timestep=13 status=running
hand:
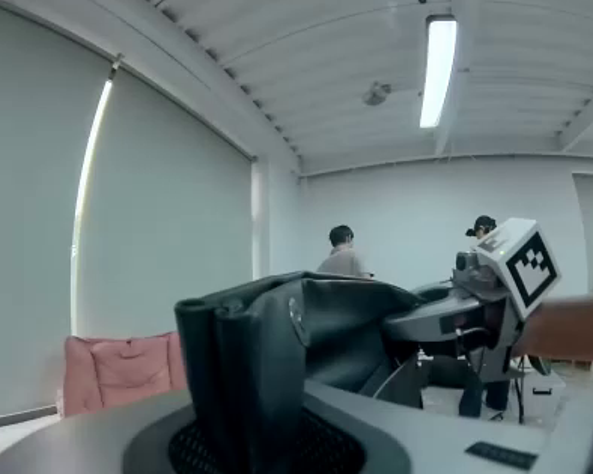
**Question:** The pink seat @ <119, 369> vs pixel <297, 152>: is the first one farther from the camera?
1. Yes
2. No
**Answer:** 2

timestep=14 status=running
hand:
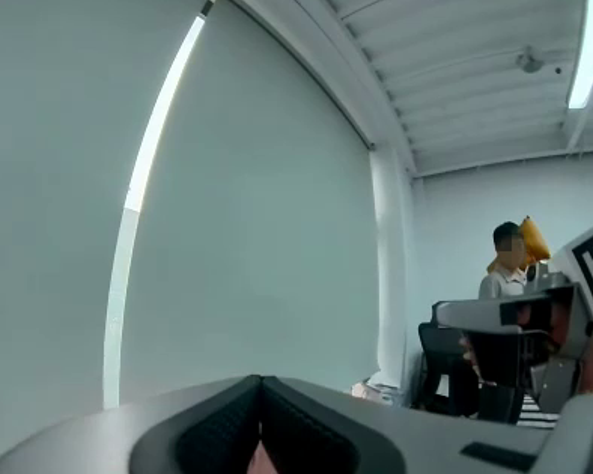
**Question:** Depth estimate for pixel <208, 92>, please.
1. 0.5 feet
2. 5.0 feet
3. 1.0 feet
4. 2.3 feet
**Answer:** 4

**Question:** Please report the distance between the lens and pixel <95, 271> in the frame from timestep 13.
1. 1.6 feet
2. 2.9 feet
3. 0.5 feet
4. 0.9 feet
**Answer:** 2

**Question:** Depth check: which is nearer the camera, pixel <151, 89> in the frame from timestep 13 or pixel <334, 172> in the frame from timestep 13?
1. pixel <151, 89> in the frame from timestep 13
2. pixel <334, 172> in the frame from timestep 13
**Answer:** 1

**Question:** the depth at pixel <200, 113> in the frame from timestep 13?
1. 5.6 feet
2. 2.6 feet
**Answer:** 1

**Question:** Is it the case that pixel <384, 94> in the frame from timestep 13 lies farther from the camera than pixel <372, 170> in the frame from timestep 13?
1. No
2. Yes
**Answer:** 1

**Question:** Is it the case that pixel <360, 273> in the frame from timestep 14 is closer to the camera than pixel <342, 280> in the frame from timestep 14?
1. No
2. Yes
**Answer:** 1

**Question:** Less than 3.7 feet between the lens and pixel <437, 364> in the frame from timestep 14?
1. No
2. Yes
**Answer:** 1

